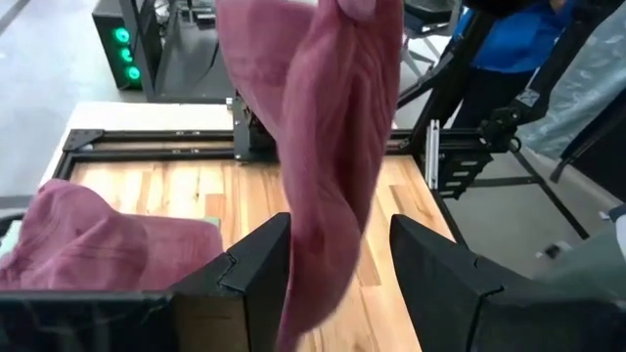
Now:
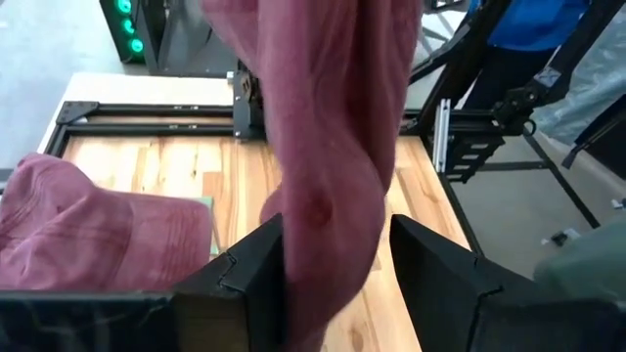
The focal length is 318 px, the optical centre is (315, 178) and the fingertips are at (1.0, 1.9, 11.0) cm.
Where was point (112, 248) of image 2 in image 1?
[130, 267]
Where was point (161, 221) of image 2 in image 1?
[174, 241]
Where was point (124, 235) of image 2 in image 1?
[141, 254]
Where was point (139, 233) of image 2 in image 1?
[154, 252]
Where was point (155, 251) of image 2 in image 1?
[170, 269]
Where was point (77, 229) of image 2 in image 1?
[97, 250]
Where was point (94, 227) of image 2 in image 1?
[113, 247]
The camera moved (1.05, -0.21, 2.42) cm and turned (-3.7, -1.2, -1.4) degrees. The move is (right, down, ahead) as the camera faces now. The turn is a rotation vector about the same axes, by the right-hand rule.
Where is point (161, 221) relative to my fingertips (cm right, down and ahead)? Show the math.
Same point in image 1: (174, 241)
Lens distortion: small
Without the rotation = (174, 241) rotated by (3.7, 1.2, 1.4) degrees = (182, 216)
Shift in x = 182 - 161 = 21 px
Pixels from centre = 182 - 315 = -133 px
Depth = (focal length * move right - pixels from centre * move ahead) / shift = (318 * 1.05 - (-133) * 2.42) / 21 = (333.9 - (-321.86)) / 21 = 655.76 / 21 = 31.2 cm
Right of the camera = (x - centre x) * depth / focal length = (161 - 315) * 31.2 / 318 = -15.1 cm
Down from the camera = (y - centre y) * depth / focal length = (221 - 178) * 31.2 / 318 = 4.2 cm
Offset = (right, down, depth) - fingertips = (-15.1, 4.2, 31.2) - (1.0, 1.9, 11.0) = (-16.1, 2.3, 20.2) cm
Would the fingertips close on that exact spot? no
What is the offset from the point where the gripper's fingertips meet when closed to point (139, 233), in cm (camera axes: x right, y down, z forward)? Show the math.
Same point in image 1: (154, 252)
Lens distortion: small
Without the rotation = (154, 252) rotated by (3.7, 1.2, 1.4) degrees = (163, 226)
Shift in x = 163 - 139 = 24 px
Pixels from centre = 163 - 315 = -152 px
Depth = (focal length * move right - pixels from centre * move ahead) / shift = (318 * 1.05 - (-152) * 2.42) / 24 = (333.9 - (-367.84)) / 24 = 701.74 / 24 = 29.2 cm
Right of the camera = (x - centre x) * depth / focal length = (139 - 315) * 29.2 / 318 = -16.2 cm
Down from the camera = (y - centre y) * depth / focal length = (233 - 178) * 29.2 / 318 = 5.1 cm
Offset = (right, down, depth) - fingertips = (-16.2, 5.1, 29.2) - (1.0, 1.9, 11.0) = (-17.2, 3.2, 18.2) cm
Would the fingertips close on that exact spot? no
